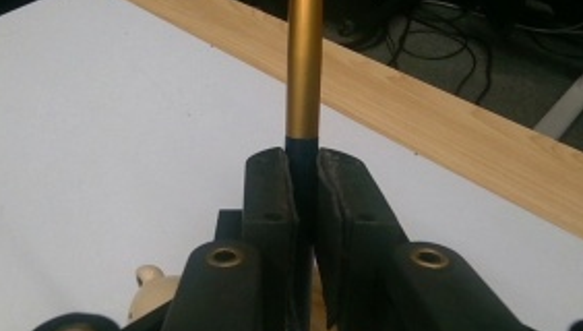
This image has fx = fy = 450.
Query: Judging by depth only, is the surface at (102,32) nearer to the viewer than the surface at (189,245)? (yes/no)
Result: no
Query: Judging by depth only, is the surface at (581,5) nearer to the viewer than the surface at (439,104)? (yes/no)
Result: no
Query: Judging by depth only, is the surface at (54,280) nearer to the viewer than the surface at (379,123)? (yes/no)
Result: yes
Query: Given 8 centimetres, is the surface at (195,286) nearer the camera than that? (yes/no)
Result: yes
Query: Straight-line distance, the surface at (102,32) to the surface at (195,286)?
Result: around 40.3 centimetres
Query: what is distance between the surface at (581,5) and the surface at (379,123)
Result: around 162.4 centimetres
